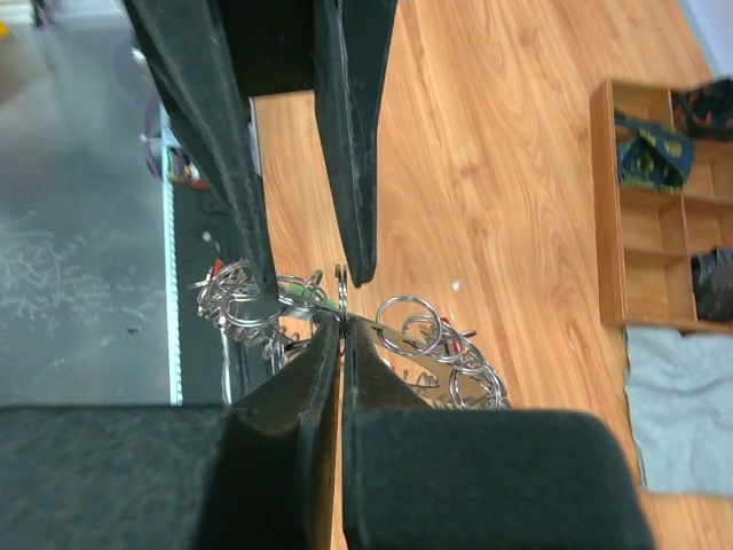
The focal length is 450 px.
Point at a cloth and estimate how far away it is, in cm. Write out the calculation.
Location: (680, 375)
Endpoints: (679, 332), (679, 492)
Apparent size = 492 - 332 = 160 px
True size: about 17.7 cm
Distance = focal length * true size / apparent size = 450 * 17.7 / 160 = 49.8 cm
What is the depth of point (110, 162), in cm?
59.6
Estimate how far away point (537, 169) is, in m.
0.624
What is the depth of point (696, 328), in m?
0.518
